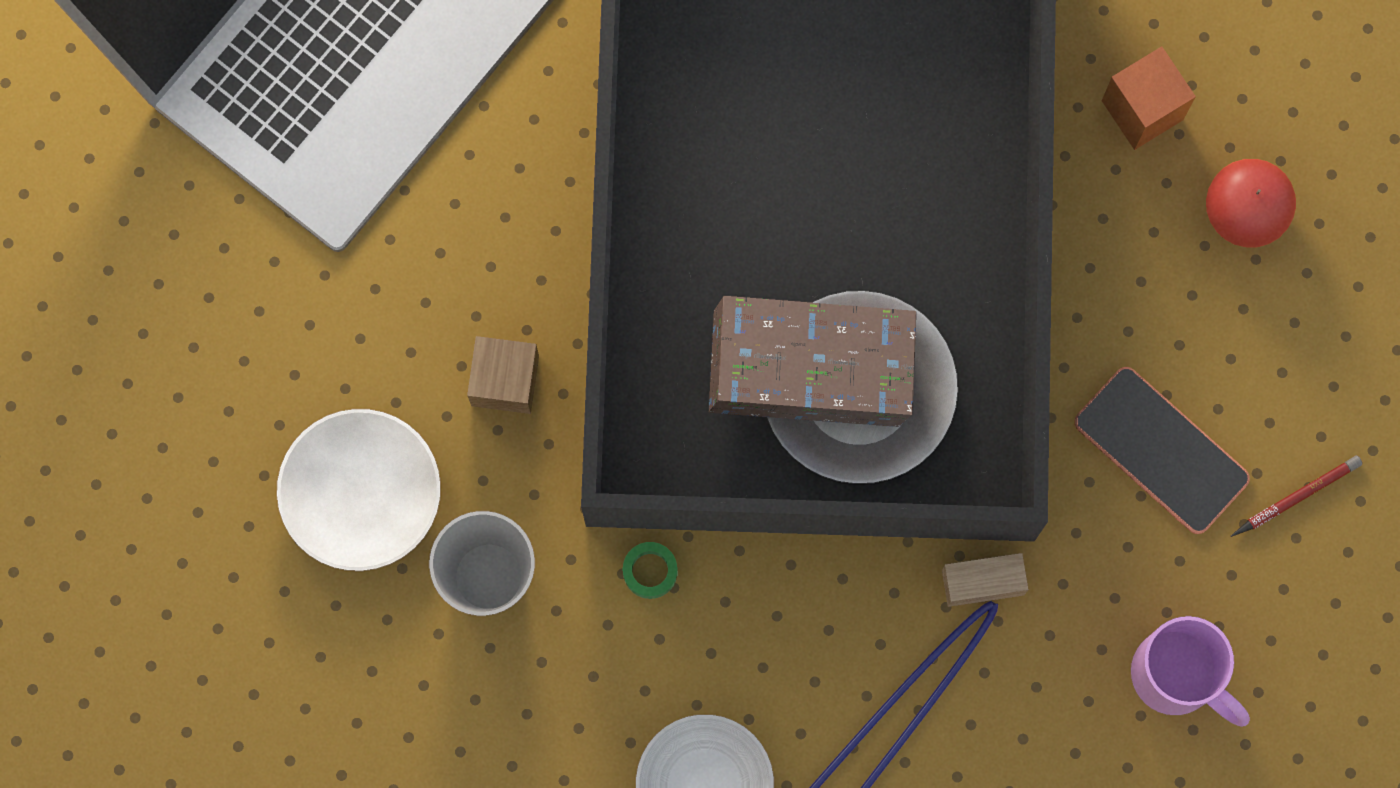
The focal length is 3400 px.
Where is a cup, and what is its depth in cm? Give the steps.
Pixel: (482, 563)
Opposite edges: (430, 563), (533, 563)
Size in the image = 533 - 430 = 103 px
True size: about 9.3 cm
Depth = focal length * true size / size in the image = 3400 * 9.3 / 103 = 307.0 cm
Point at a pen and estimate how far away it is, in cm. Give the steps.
Pixel: (1300, 495)
Opposite edges: (1230, 536), (1360, 459)
Size in the image = sqrt((1360 - 1230)^2 + (536 - 459)^2) = 151 px
True size: about 13.6 cm
Depth = focal length * true size / size in the image = 3400 * 13.6 / 151 = 306.2 cm
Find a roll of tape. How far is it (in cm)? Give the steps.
Pixel: (640, 552)
Opposite edges: (650, 542), (650, 598)
Size in the image = 598 - 542 = 56 px
True size: about 5.0 cm
Depth = focal length * true size / size in the image = 3400 * 5.0 / 56 = 303.6 cm
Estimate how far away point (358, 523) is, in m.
3.03
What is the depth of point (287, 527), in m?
3.00
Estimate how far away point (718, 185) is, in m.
3.08
